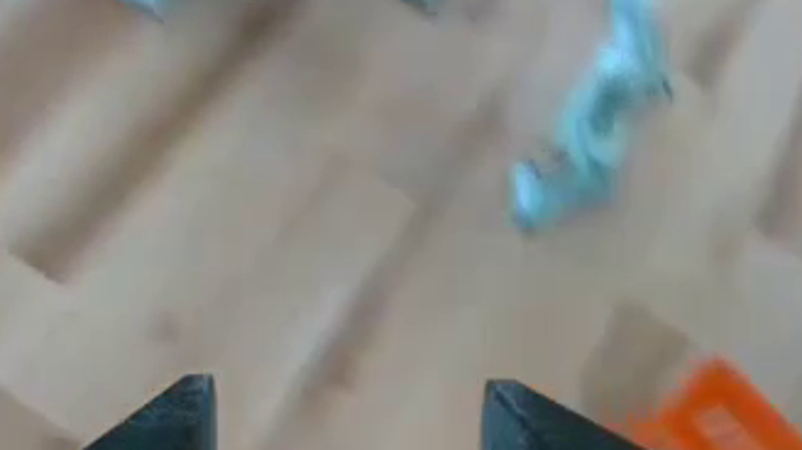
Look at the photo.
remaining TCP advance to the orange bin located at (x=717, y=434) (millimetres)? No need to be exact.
Around 135 mm
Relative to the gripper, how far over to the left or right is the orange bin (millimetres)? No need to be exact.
134 mm right
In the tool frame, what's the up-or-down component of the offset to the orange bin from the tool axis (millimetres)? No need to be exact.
82 mm down
